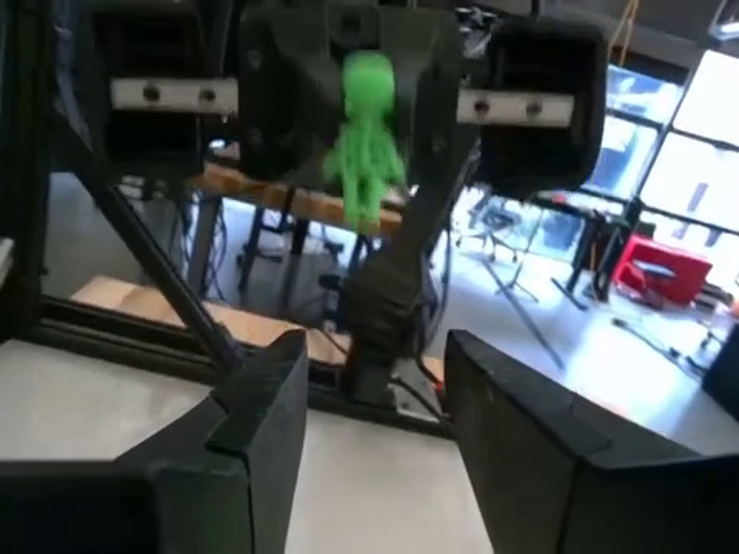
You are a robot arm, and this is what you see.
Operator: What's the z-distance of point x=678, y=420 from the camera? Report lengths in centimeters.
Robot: 270.7
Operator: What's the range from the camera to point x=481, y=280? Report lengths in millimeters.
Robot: 4067
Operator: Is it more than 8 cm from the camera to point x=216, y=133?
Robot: Yes.
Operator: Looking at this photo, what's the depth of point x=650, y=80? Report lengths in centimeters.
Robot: 402.3
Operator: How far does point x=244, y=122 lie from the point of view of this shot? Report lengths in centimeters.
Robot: 16.5
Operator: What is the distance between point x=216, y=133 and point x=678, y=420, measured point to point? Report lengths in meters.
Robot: 3.133
